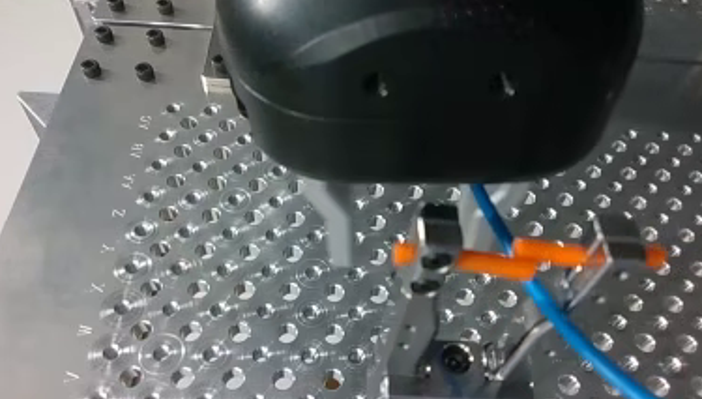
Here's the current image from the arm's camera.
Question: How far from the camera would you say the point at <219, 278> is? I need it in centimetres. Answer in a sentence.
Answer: The point at <219, 278> is at a depth of 25.7cm.

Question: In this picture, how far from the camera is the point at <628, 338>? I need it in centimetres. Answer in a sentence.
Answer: The depth of the point at <628, 338> is 25.1cm.

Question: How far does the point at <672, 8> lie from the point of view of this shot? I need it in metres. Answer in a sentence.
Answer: Along the camera's viewing axis, the point at <672, 8> is 0.409m out.

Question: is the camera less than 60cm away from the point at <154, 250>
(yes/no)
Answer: yes

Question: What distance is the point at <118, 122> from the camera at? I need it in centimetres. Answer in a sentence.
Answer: The point at <118, 122> sits 30.8cm from the camera.

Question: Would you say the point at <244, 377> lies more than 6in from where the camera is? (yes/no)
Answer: yes

